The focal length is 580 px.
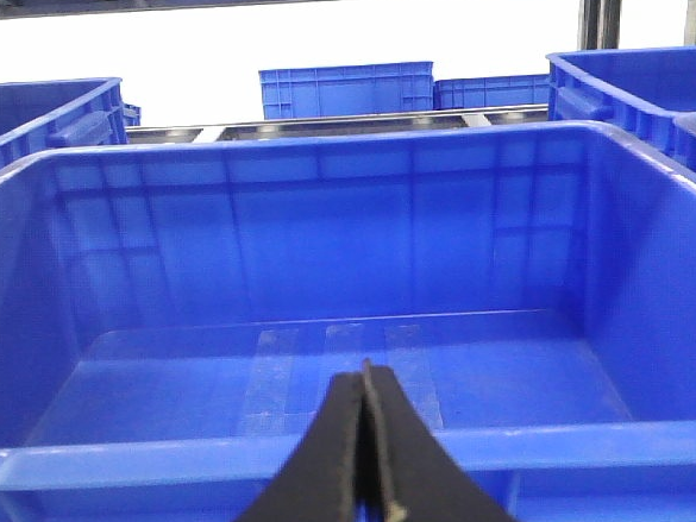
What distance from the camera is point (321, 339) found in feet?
1.581

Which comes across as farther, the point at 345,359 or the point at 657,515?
the point at 345,359

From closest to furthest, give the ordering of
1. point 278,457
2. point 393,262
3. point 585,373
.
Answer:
point 278,457 → point 585,373 → point 393,262

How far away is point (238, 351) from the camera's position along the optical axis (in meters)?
0.476

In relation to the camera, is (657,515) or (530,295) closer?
(657,515)

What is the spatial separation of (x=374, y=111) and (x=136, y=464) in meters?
1.404

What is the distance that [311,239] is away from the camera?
18.40 inches

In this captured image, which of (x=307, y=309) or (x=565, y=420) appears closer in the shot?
(x=565, y=420)

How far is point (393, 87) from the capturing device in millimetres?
1485

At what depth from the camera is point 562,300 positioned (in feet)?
1.599

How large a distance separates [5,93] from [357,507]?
830 mm

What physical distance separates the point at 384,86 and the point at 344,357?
3.775ft

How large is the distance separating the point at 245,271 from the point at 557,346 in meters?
0.254

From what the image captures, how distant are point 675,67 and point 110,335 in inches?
28.91

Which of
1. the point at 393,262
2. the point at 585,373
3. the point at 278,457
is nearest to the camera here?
the point at 278,457

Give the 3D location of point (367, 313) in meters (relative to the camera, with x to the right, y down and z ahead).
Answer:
(0.016, 0.045, 0.499)

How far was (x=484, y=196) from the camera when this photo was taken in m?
0.452

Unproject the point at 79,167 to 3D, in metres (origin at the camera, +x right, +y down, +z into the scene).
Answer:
(-0.202, -0.071, 0.445)

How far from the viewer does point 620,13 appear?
5.750 feet

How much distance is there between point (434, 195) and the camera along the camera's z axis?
1.482ft

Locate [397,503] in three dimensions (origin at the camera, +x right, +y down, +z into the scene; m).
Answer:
(0.006, 0.029, 0.071)

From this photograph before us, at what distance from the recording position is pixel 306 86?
147.4cm

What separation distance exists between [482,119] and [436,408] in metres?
0.779
